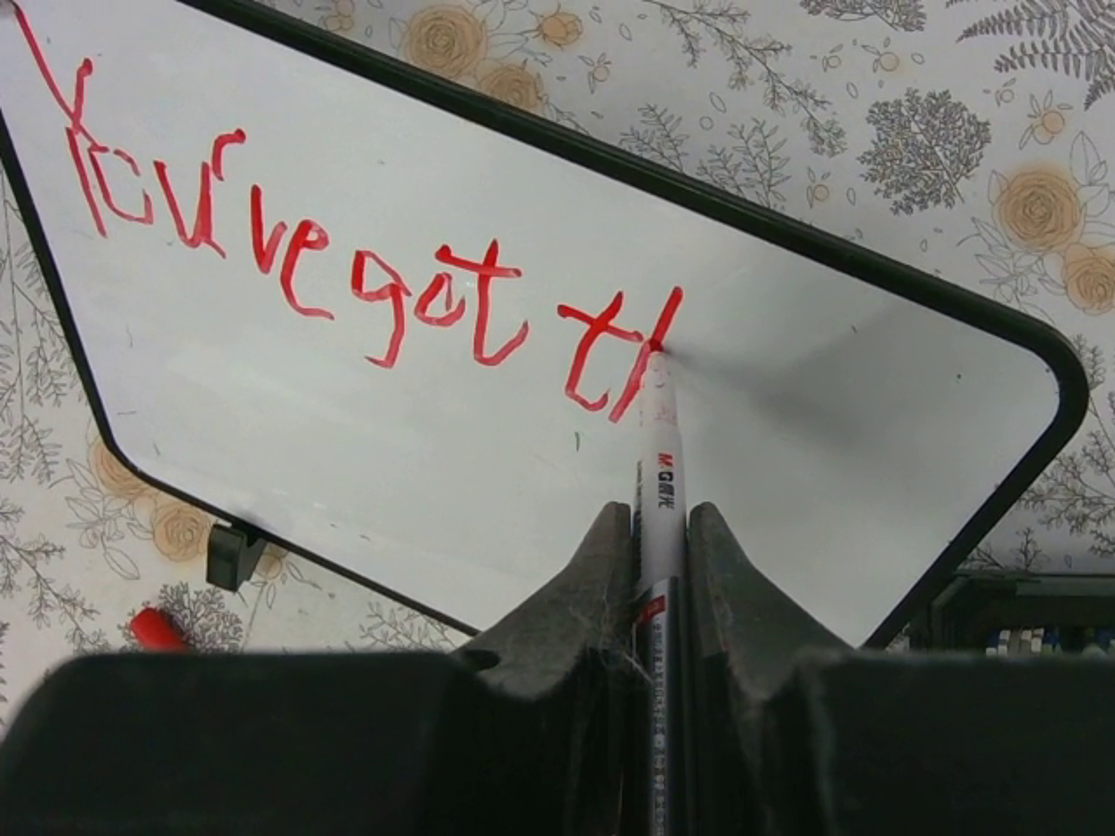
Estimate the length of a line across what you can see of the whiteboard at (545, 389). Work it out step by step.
Actual size ≈ 30.0 cm
Opposite edges: (8, 174), (963, 556)
Apparent size = √((963 − 8)² + (556 − 174)²) = 1029 px
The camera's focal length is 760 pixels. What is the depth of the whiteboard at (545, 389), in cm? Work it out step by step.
Distance = focal length × actual size ÷ apparent size = 760 × 30.0 ÷ 1029 = 22.2 cm
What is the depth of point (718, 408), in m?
0.19
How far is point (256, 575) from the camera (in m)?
0.33
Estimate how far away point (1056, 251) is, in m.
0.34
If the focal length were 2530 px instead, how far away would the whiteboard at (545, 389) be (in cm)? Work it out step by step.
Distance = focal length × actual size ÷ apparent size = 2530 × 30.0 ÷ 1029 = 73.8 cm
